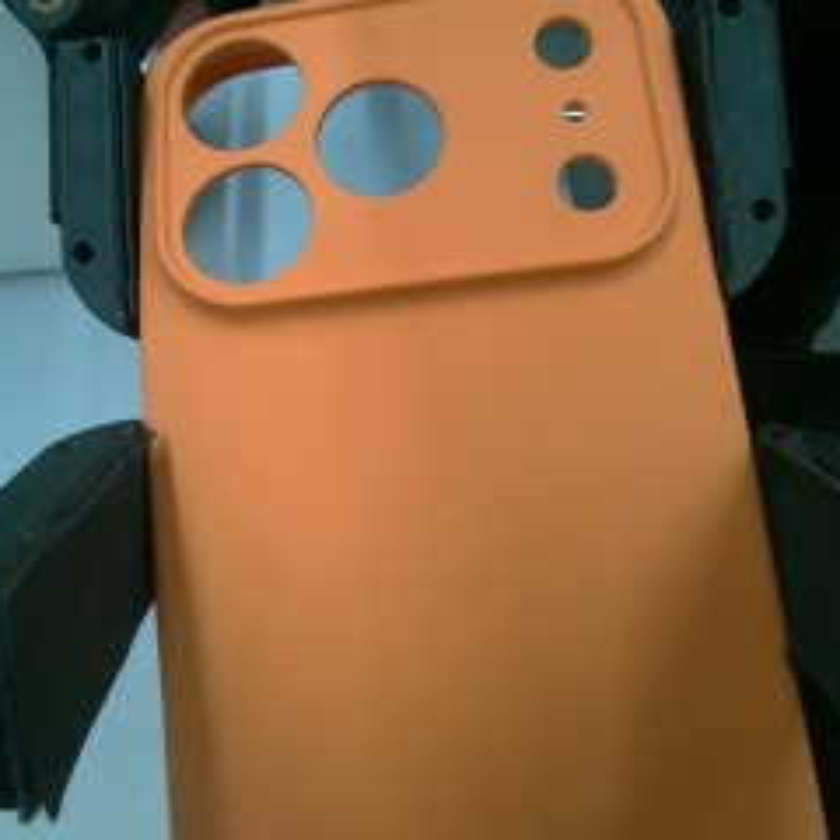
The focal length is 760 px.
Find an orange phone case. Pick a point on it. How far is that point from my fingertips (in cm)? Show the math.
Where the fingertips would meet: pixel (436, 463), depth ≈ 11.2 cm
Orange phone case: pixel (467, 600), depth ≈ 8.1 cm
Forward = object depth - fingertip depth = 8.1 - 11.2 = -3.1 cm
Right of the fingertips ≈ 0.0 cm
Down from the fingertips ≈ 1.3 cm
Straight-line distance = sqrt(forward^2 + right^2 + down^2) = sqrt((-3.1)^2 + 0.0^2 + 1.3^2) = 3.4 cm
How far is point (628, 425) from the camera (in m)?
0.084
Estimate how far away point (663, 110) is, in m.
0.091
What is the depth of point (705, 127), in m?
0.092
